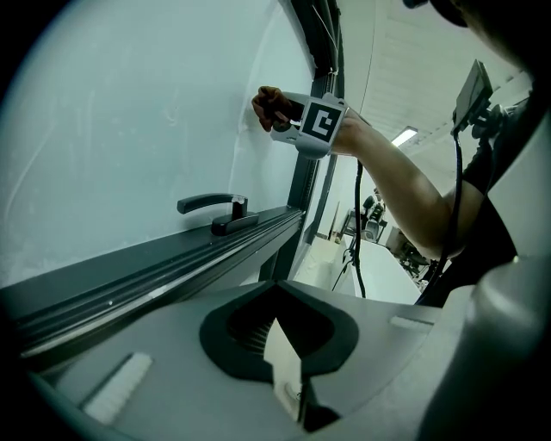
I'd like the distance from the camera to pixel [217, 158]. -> 20.1 centimetres
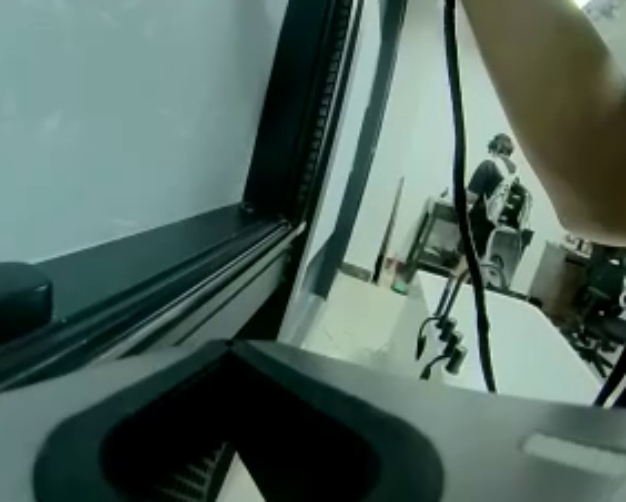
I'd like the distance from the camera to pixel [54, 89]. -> 12.8 centimetres
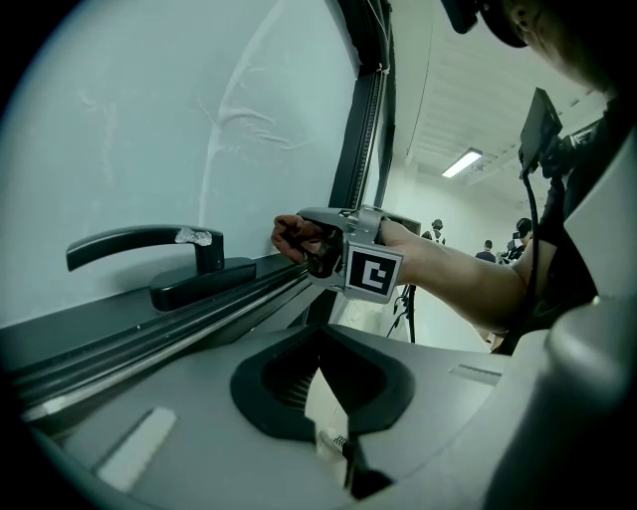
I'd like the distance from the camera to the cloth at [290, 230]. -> 21.6 centimetres
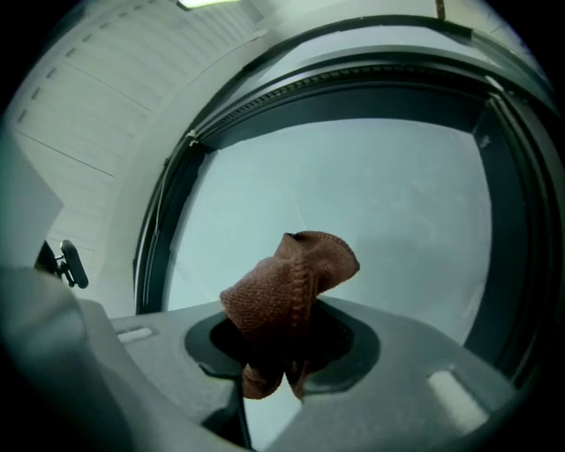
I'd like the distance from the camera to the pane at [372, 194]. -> 14.0 centimetres
